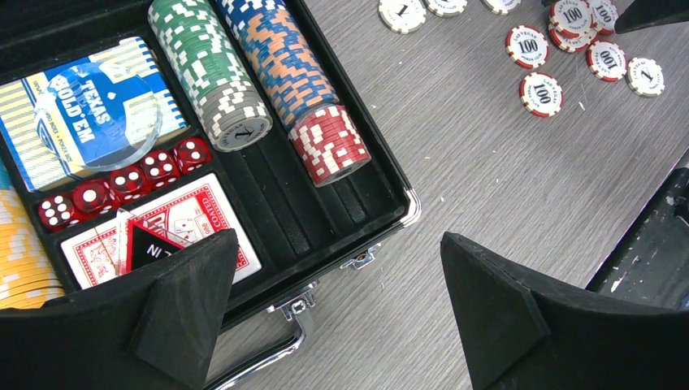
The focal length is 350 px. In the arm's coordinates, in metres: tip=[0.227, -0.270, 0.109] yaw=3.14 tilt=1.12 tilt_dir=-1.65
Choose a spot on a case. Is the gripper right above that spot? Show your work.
Case: at (317, 229)
Spot straight below the gripper: (323, 249)
Offset right in the picture ~ -0.001 m
Offset up in the picture ~ 0.015 m
Picture right, in the arm's axes = (cos(yaw), sin(yaw)) = (cos(3.14), sin(3.14)) = (-1.000, 0.002)
Picture up, in the arm's axes = (-sin(yaw), cos(yaw)) = (-0.002, -1.000)
Move = offset right * picture right + offset up * picture up = -0.001 * (-1.000, 0.002) + 0.015 * (-0.002, -1.000) = (0.001, -0.015) m
Goal = tip + move = (0.227, -0.270) + (0.001, -0.015) = (0.228, -0.285) m
Distance to move = sqrt(0.001**2 + (-0.015)**2) = 0.015 m
Lined up (within 0.02 m)? 0.015 < 0.02, so yes
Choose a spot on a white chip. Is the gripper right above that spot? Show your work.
White chip: at (409, 20)
Spot straight below the gripper: (323, 249)
Offset right in the picture ~ 0.071 m
Offset up in the picture ~ 0.187 m
Picture right, in the arm's axes = (cos(yaw), sin(yaw)) = (cos(3.14), sin(3.14)) = (-1.000, 0.002)
Picture up, in the arm's axes = (-sin(yaw), cos(yaw)) = (-0.002, -1.000)
Move = offset right * picture right + offset up * picture up = 0.071 * (-1.000, 0.002) + 0.187 * (-0.002, -1.000) = (-0.071, -0.187) m
Goal = tip + move = (0.227, -0.270) + (-0.071, -0.187) = (0.156, -0.457) m
Distance to move = sqrt((-0.071)**2 + (-0.187)**2) = 0.200 m
Lined up (within 0.02 m)? 0.200 >= 0.02, so no
